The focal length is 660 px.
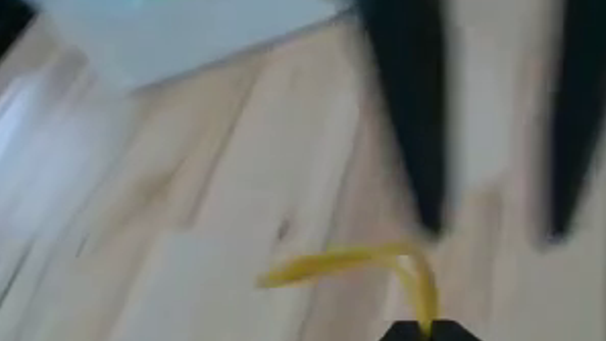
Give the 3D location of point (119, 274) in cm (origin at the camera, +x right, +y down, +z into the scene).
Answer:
(-9.1, 5.3, 34.0)

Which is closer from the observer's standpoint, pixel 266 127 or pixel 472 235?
pixel 472 235

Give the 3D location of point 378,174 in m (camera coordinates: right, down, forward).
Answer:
(0.038, 0.002, 0.325)

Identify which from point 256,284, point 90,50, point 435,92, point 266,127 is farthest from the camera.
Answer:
point 90,50

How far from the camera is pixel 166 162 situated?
389 mm

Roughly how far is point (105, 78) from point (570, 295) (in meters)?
0.351

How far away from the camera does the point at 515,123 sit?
31.6 cm

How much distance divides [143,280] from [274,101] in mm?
129

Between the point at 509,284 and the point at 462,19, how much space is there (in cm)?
18.6

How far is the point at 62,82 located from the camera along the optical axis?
1.616 ft

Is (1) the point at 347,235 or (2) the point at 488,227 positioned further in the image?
(1) the point at 347,235

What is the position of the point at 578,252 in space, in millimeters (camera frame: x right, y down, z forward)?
(111, 33, 255)

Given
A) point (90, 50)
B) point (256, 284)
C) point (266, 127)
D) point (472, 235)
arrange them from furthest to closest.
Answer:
point (90, 50)
point (266, 127)
point (256, 284)
point (472, 235)

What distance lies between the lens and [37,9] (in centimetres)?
58.2

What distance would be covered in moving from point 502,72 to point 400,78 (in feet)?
0.823

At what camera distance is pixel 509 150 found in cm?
30.6

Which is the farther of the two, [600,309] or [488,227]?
[488,227]

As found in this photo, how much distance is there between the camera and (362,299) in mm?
278

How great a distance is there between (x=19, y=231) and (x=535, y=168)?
0.287 m

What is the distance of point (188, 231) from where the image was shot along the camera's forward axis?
1.127 ft

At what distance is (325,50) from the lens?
410 mm

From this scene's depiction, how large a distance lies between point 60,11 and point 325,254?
0.786 ft

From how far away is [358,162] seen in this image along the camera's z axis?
1.100ft
